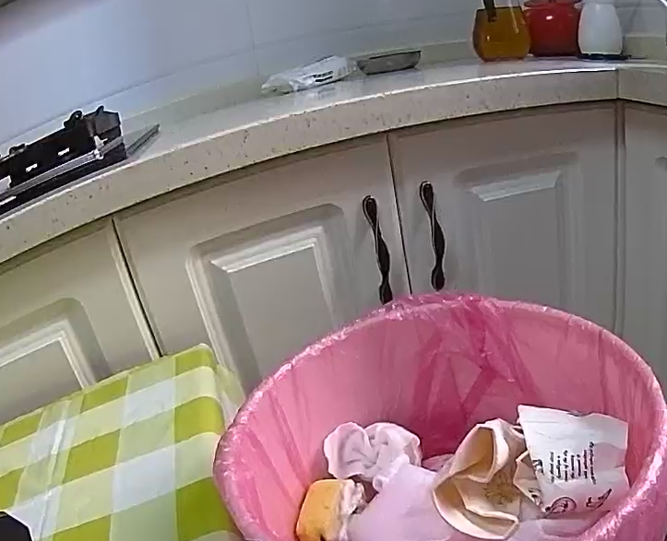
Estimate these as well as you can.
Which is farther away in this picture, the spot at x=630, y=222 or the spot at x=498, y=339?

The spot at x=630, y=222.

Say whether the spot at x=52, y=427 is located less than 30 in from the camera that shot this.

Yes.

Depth order question: does the spot at x=53, y=64 come after the spot at x=541, y=400 going away from the camera?

Yes.

What's the distance from my viewpoint to the spot at x=444, y=370? A rough figure will do.

16 in.

